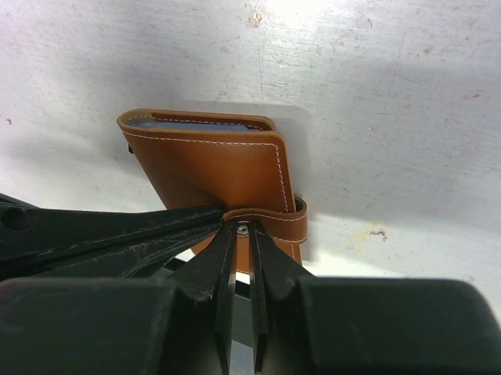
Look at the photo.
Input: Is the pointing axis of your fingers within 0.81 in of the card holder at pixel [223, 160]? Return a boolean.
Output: false
